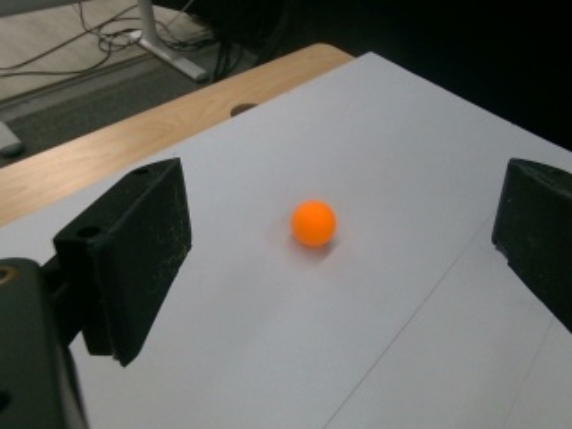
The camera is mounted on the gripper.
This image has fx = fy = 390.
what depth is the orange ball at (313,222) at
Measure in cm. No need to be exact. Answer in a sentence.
From where the picture was taken, the orange ball at (313,222) is about 33 cm away.

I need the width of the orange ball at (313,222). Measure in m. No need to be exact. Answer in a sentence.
The orange ball at (313,222) is roughly 0.04 m across.

